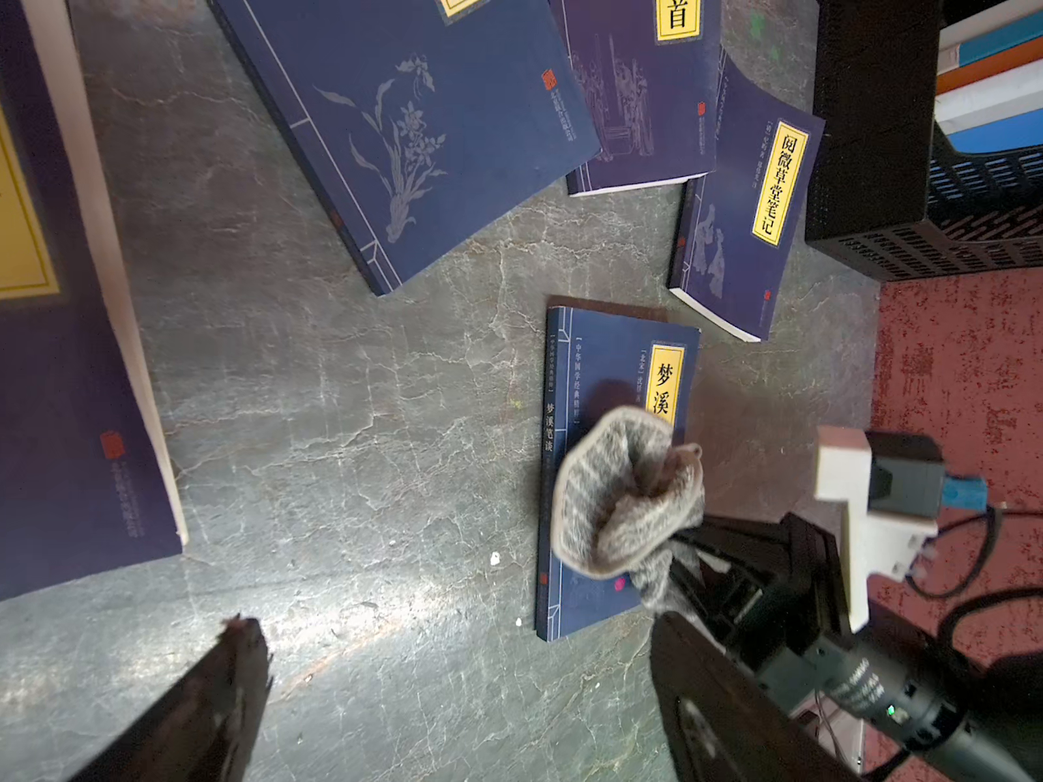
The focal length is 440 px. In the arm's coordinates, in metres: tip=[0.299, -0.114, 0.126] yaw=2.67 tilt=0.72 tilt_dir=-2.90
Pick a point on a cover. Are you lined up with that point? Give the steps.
Cover: pixel (2, 487)
Spot straight below the gripper: (312, 507)
Error right in the image ≈ -0.090 m
Error up in the image ≈ 0.025 m
Image right, in the arm's axes = (cos(yaw), sin(yaw)) = (cos(2.67), sin(2.67)) = (-0.891, 0.454)
Image up, in the arm's axes = (-sin(yaw), cos(yaw)) = (-0.454, -0.891)
Move = error right × image right + error up × image up = -0.090 × (-0.891, 0.454) + 0.025 × (-0.454, -0.891) = (0.069, -0.063) m
New position = tip + move = (0.299, -0.114) + (0.069, -0.063) = (0.368, -0.177) m
Distance to move = √(0.069² + (-0.063)²) = 0.093 m
Lined up (within 0.02 m)? 0.093 ≥ 0.02, so no
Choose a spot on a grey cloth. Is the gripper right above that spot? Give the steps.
Grey cloth: pixel (628, 495)
Spot straight below the gripper: (312, 507)
Error right in the image ≈ 0.173 m
Error up in the image ≈ -0.012 m, after correcting for the viewing angle (in raw pixels, the point is above the landing spot)
Image right, in the arm's axes = (cos(yaw), sin(yaw)) = (cos(2.67), sin(2.67)) = (-0.891, 0.454)
Image up, in the arm's axes = (-sin(yaw), cos(yaw)) = (-0.454, -0.891)
Move = error right × image right + error up × image up = 0.173 × (-0.891, 0.454) + (-0.012) × (-0.454, -0.891) = (-0.149, 0.089) m
New position = tip + move = (0.299, -0.114) + (-0.149, 0.089) = (0.150, -0.025) m
Distance to move = √((-0.149)² + 0.089²) = 0.174 m
Lined up (within 0.02 m)? 0.174 ≥ 0.02, so no
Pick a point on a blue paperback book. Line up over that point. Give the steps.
Blue paperback book: pixel (740, 207)
Spot straight below the gripper: (312, 507)
Error right in the image ≈ 0.346 m
Error up in the image ≈ 0.185 m
Image right, in the arm's axes = (cos(yaw), sin(yaw)) = (cos(2.67), sin(2.67)) = (-0.891, 0.454)
Image up, in the arm's axes = (-sin(yaw), cos(yaw)) = (-0.454, -0.891)
Move = error right × image right + error up × image up = 0.346 × (-0.891, 0.454) + 0.185 × (-0.454, -0.891) = (-0.392, -0.008) m
New position = tip + move = (0.299, -0.114) + (-0.392, -0.008) = (-0.093, -0.122) m
Distance to move = √((-0.392)² + (-0.008)²) = 0.392 m
Lined up to begin with (within 0.02 m)? 0.392 ≥ 0.02, so no
